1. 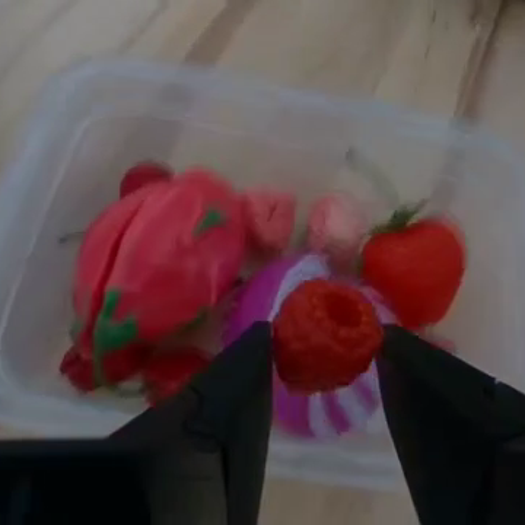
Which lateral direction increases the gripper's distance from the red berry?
right

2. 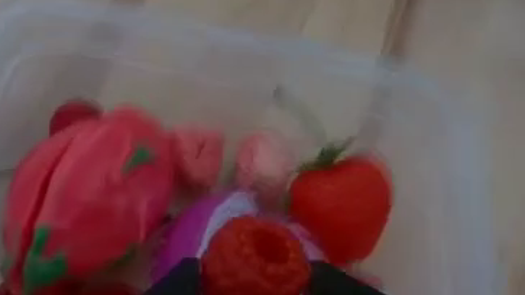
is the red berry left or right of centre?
left

